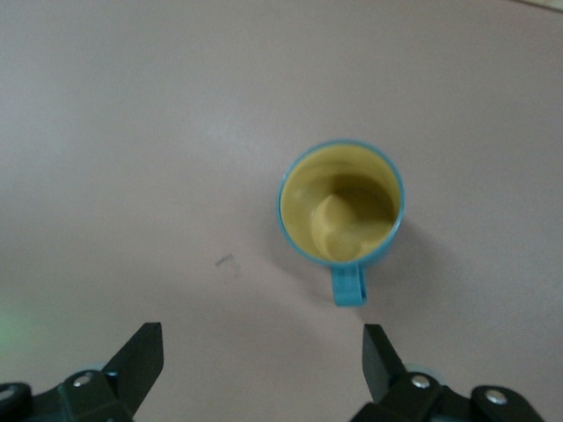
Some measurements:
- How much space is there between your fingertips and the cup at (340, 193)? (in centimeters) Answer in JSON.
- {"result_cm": 18.0}
